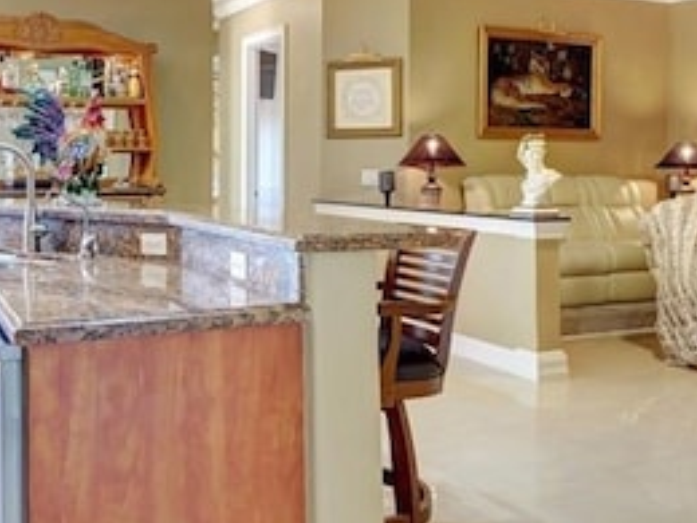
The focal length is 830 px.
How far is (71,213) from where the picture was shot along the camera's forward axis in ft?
9.65

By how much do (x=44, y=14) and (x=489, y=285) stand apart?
3.36 meters

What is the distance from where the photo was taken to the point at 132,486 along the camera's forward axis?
182cm

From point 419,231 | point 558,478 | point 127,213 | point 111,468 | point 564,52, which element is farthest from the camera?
point 564,52

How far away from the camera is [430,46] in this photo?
6.31 m

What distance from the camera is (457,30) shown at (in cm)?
644

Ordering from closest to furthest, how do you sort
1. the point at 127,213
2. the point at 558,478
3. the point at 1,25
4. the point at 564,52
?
the point at 127,213, the point at 558,478, the point at 1,25, the point at 564,52

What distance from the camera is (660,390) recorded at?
15.5ft

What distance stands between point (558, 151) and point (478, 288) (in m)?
2.34

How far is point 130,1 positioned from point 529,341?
350 cm

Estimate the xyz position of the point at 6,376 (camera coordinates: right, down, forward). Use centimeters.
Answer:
(-70, 23, 167)

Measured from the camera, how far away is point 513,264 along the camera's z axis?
16.2 feet

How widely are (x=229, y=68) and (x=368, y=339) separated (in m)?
6.48

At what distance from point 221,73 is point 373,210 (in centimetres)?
328

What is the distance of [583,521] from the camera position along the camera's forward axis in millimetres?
3037

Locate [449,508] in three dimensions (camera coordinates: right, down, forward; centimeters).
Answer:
(34, 86, 310)

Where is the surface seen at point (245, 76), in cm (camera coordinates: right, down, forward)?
(-100, -177, 770)

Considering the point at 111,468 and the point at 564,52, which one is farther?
the point at 564,52

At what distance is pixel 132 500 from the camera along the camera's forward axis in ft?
5.96

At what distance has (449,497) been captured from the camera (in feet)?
10.5

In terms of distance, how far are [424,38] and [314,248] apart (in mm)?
4704

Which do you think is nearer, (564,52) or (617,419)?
(617,419)

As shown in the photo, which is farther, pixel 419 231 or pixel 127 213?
pixel 127 213
